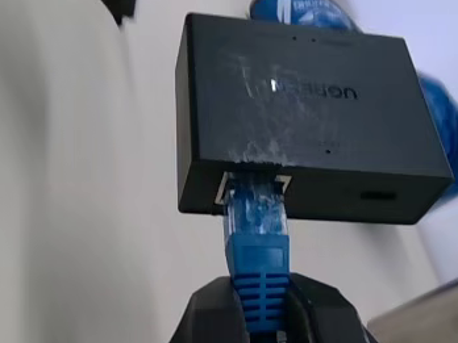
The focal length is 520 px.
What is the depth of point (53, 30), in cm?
24.6
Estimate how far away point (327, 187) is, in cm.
10.4
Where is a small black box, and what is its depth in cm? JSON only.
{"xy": [320, 108], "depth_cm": 10.6}
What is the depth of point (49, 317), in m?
0.17
